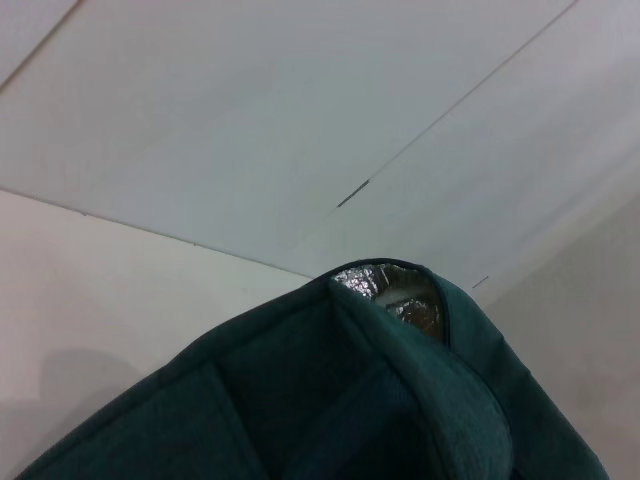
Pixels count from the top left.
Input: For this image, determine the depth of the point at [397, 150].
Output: Roughly 63.6 centimetres.
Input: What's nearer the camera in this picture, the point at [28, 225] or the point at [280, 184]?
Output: The point at [28, 225].
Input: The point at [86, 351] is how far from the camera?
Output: Roughly 35.0 centimetres.
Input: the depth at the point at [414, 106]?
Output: Roughly 58.3 centimetres.
